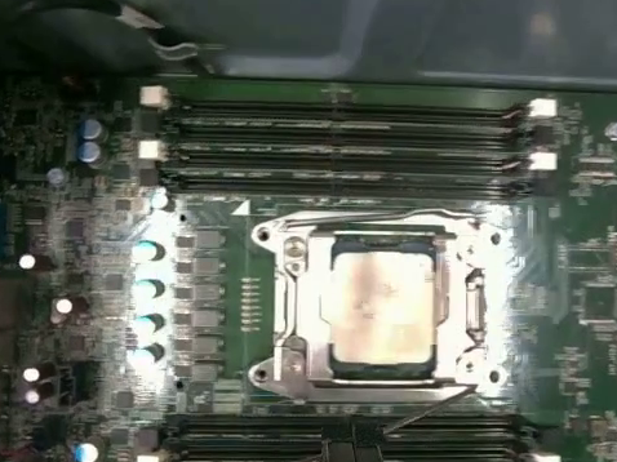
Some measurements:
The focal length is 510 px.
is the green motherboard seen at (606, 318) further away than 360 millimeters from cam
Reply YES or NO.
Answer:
NO
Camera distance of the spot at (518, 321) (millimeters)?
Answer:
Depth: 208 millimeters.
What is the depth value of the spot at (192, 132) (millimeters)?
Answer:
I'd say 206 millimeters.
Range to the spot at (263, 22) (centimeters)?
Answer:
17.4 centimeters or so.
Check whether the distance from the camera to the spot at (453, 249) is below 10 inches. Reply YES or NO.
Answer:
YES
